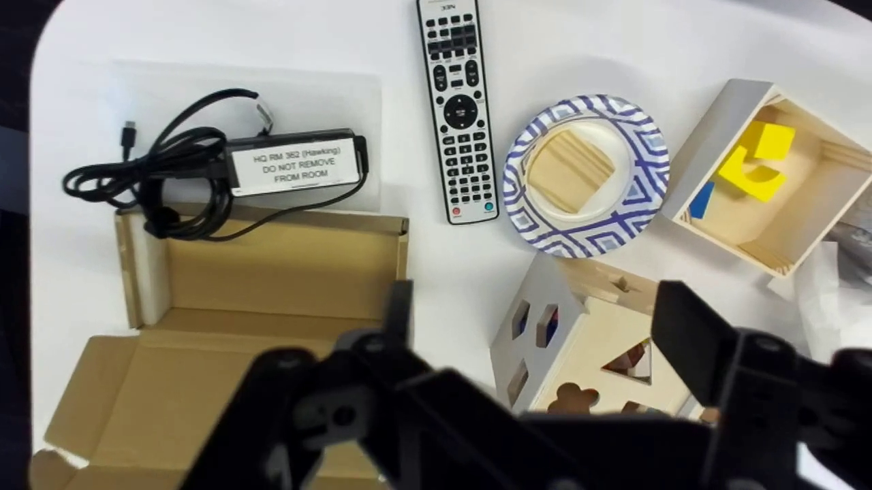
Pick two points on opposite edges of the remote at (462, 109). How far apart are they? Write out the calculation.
True size ≈ 5.0 cm
Edges: (432, 113), (488, 106)
Size in pixels = √((488 − 432)² + (113 − 106)²) = 56 px
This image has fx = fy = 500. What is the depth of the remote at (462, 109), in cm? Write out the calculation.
Depth = focal length × true size ÷ size in pixels = 500 × 5.0 ÷ 56 = 44.6 cm
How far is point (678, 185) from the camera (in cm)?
46.2
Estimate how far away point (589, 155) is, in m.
0.478
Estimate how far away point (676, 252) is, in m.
0.522
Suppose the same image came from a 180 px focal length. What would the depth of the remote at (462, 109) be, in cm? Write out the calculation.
Depth = focal length × true size ÷ size in pixels = 180 × 5.0 ÷ 56 = 16.1 cm
